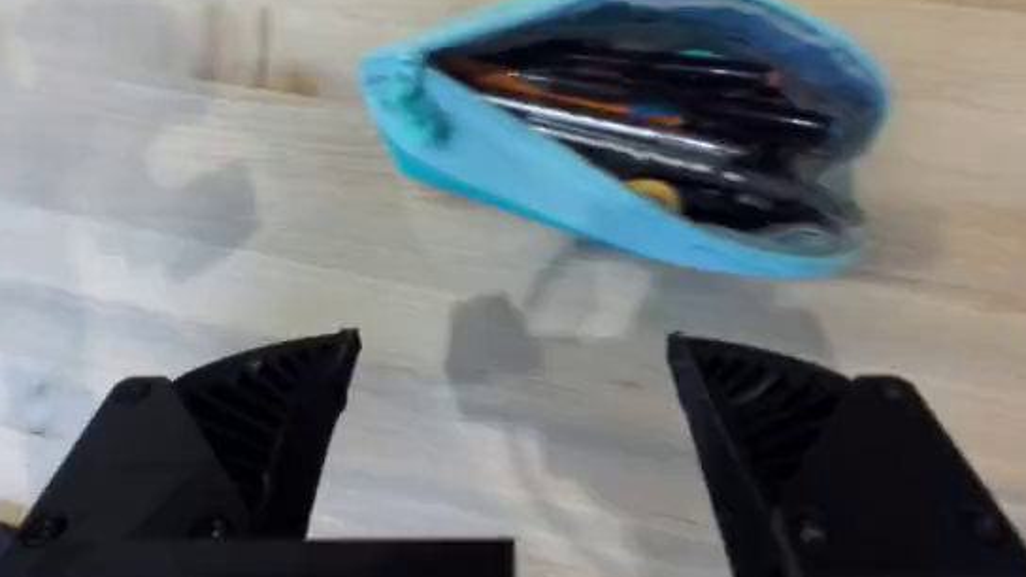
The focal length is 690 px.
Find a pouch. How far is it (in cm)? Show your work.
Position in the image: (466, 148)
Endpoints: (365, 60), (858, 153)
Size in pixels = sqrt((858 - 365)**2 + (153 - 60)**2) = 502 px
Real size ~ 21.7 cm
Depth = focal length * real size / size in pixels = 690 * 21.7 / 502 = 29.8 cm
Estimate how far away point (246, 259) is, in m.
0.393
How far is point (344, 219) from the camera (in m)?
0.382
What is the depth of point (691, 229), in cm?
25.8
